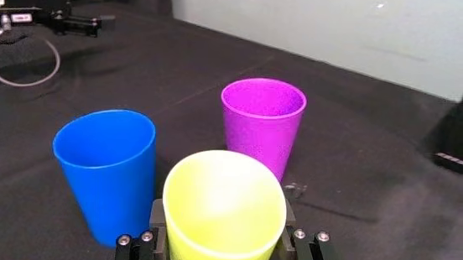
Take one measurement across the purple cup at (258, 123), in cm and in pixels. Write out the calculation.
Real size ≈ 5.7 cm
Endpoints: (223, 112), (295, 135)
Size in pixels = √((295 - 223)² + (135 - 112)²) = 76 px
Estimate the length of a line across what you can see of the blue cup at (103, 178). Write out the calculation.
Real size ≈ 5.5 cm
Endpoints: (73, 193), (155, 153)
Size in pixels = √((155 - 73)² + (193 - 153)²) = 91 px
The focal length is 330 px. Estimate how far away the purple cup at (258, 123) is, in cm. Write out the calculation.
Depth = focal length × real size / size in pixels = 330 × 5.7 / 76 = 24.8 cm
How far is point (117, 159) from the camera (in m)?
0.26
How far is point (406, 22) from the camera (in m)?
0.64
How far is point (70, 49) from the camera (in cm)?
58.3
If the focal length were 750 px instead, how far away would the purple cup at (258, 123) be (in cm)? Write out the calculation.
Depth = focal length × real size / size in pixels = 750 × 5.7 / 76 = 56.2 cm
